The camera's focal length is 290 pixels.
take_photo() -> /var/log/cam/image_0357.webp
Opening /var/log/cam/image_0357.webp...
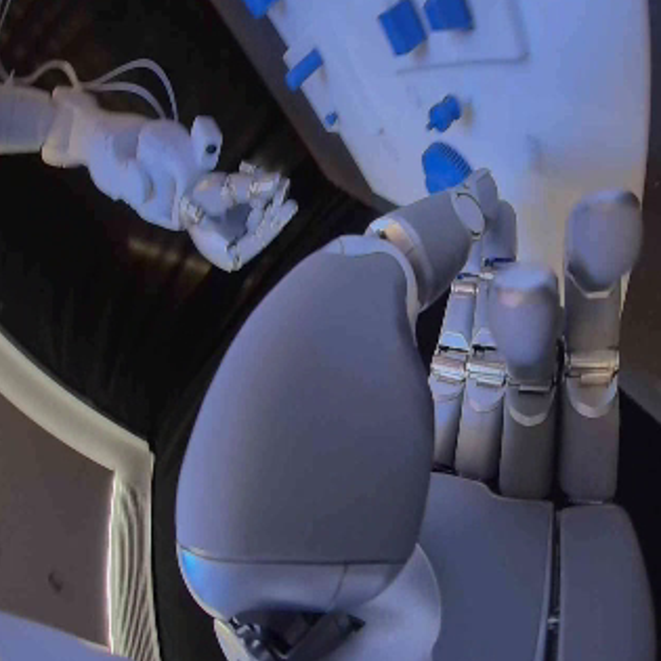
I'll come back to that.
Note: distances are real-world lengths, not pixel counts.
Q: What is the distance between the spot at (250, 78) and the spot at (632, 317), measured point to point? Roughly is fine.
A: 130 cm
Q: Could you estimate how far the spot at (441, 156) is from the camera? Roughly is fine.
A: 18 cm
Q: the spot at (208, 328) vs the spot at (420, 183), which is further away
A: The spot at (208, 328)
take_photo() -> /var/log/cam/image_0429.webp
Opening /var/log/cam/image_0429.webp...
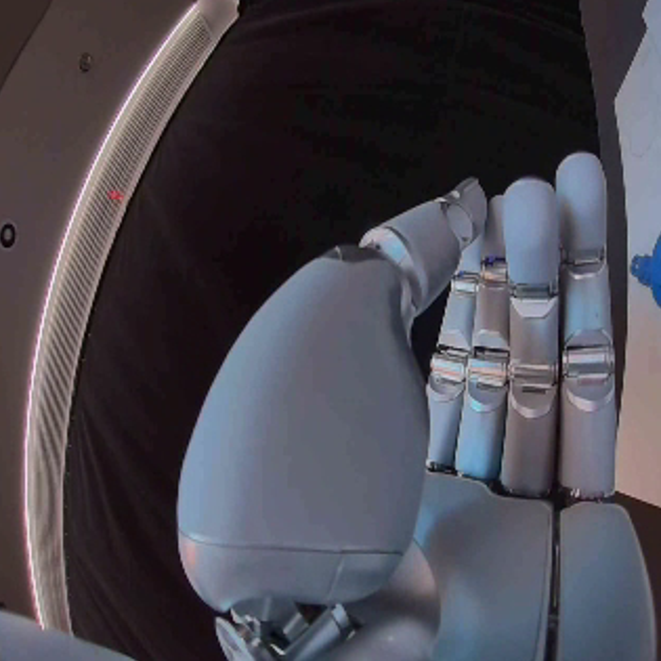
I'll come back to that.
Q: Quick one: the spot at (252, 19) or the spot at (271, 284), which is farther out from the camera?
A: The spot at (252, 19)
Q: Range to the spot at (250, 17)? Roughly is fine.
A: 99 cm
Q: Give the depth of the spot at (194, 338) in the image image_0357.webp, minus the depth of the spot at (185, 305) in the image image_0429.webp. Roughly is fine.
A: 66 cm
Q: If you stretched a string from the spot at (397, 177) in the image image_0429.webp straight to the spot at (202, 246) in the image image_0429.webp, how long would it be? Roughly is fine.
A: 57 cm
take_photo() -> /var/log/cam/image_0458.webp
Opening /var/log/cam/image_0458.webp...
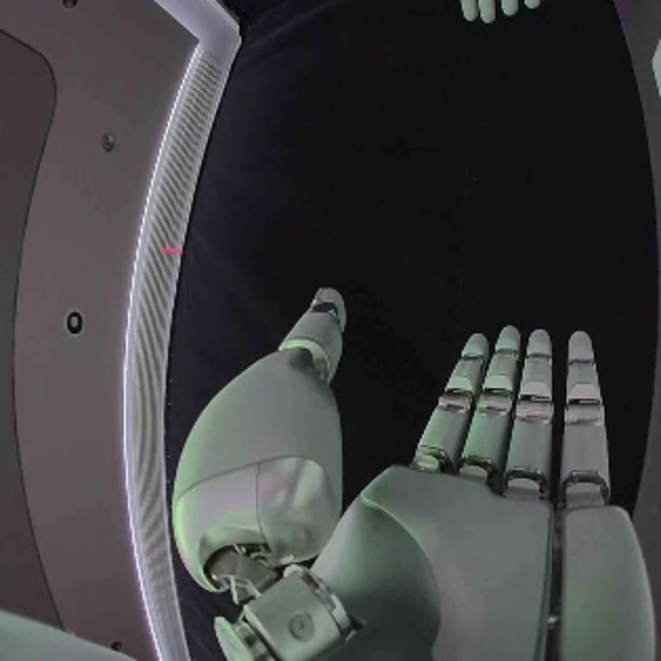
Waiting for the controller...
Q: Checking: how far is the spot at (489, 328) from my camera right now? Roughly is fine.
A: 51 cm
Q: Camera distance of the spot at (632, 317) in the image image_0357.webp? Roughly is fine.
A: 11 cm
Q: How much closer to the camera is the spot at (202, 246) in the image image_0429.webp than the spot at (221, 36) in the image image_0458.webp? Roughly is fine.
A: 26 cm
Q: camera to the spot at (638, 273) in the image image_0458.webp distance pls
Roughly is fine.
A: 33 cm
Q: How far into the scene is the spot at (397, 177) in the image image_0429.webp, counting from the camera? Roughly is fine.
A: 62 cm
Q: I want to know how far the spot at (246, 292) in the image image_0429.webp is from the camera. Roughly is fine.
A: 71 cm
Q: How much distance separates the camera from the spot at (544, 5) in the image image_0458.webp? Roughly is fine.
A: 39 cm
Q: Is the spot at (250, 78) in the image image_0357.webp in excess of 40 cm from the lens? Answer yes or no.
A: Yes
